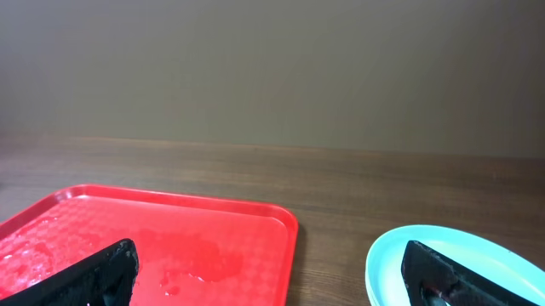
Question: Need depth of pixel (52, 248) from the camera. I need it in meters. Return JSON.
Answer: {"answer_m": 0.357}

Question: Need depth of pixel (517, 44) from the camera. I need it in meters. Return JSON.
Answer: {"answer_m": 0.467}

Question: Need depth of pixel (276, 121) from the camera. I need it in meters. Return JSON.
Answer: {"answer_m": 0.609}

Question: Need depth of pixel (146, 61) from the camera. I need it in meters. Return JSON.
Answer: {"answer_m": 0.611}

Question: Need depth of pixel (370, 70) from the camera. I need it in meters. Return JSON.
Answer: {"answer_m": 0.529}

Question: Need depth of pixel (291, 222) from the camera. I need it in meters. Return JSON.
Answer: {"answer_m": 0.377}

